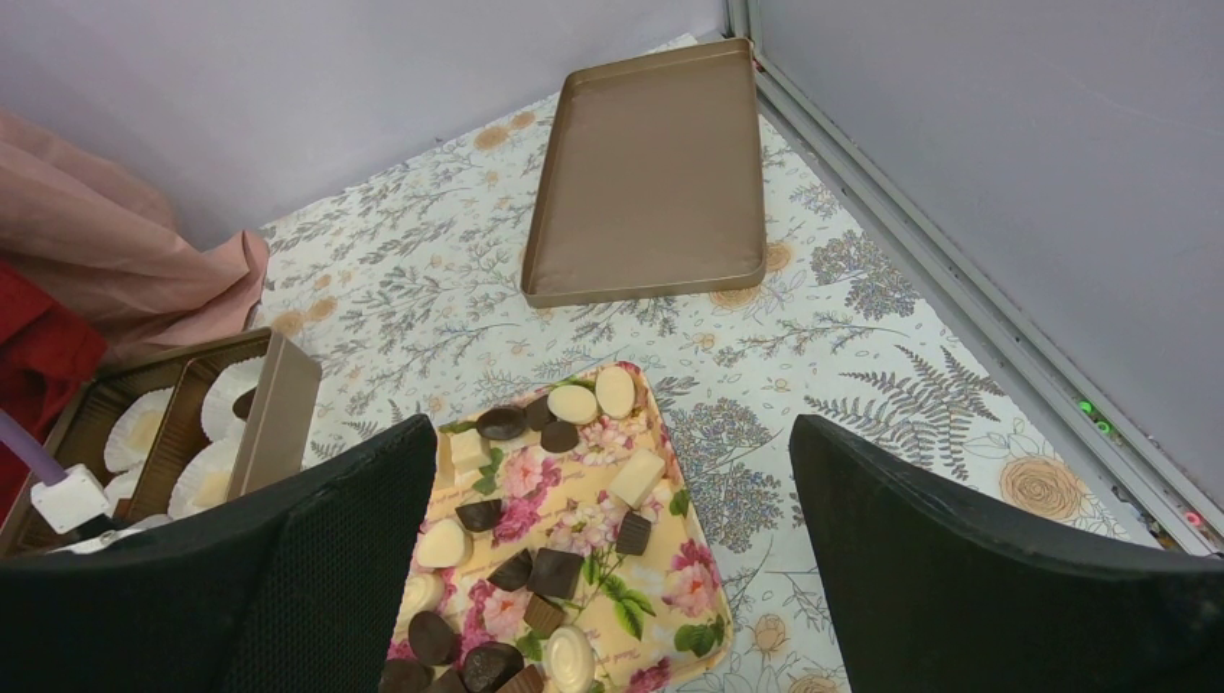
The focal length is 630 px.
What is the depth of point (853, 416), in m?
0.404
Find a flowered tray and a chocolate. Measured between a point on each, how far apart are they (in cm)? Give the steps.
Flowered tray: pixel (648, 607), depth ≈ 36.8 cm
Chocolate: pixel (559, 563), depth ≈ 37.8 cm
Offset across the image ≈ 5.8 cm
Depth offset = 37.8 - 36.8 = 1.0 cm
Straight-line distance = √(offset across the image² + depth offset²) = √(5.8² + 1.0²) = 5.9 cm
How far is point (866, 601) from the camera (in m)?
0.106
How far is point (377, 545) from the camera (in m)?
0.113
